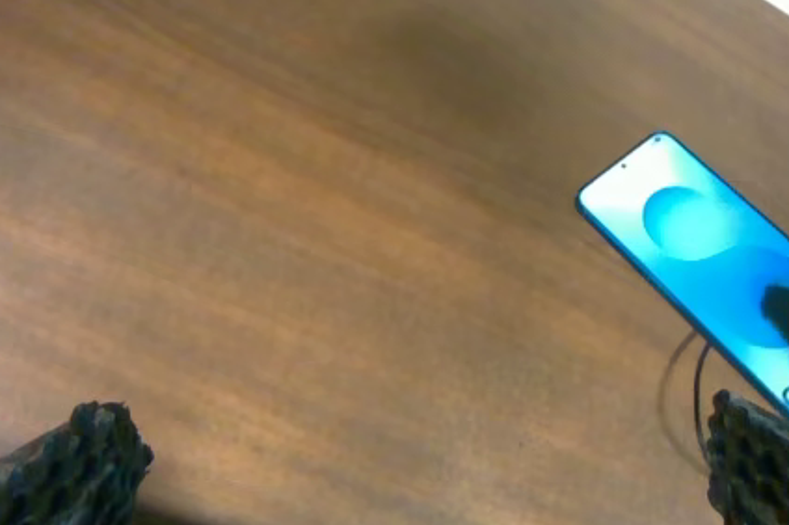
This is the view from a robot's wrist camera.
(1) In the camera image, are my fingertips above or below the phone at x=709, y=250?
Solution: below
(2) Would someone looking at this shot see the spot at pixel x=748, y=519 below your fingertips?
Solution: yes
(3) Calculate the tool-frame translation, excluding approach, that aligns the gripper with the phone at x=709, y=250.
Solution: right by 146 millimetres and down by 80 millimetres
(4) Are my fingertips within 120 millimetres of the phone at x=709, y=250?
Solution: no
